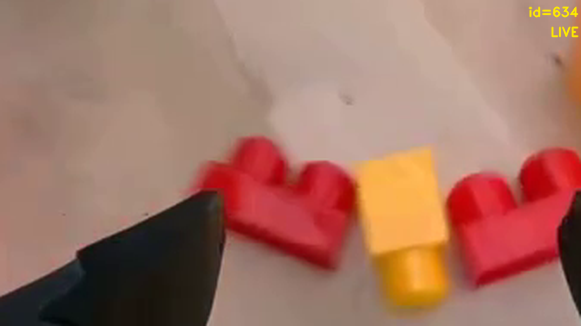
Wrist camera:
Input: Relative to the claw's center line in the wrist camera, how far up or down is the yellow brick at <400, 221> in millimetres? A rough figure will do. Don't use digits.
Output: Seventy millimetres down
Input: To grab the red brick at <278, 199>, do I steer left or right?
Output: Left
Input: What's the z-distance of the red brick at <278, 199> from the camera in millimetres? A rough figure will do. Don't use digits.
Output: Two hundred fifty-four millimetres
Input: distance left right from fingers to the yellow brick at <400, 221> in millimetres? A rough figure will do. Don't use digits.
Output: Fourteen millimetres to the right
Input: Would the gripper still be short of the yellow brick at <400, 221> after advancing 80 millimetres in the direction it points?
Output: Yes
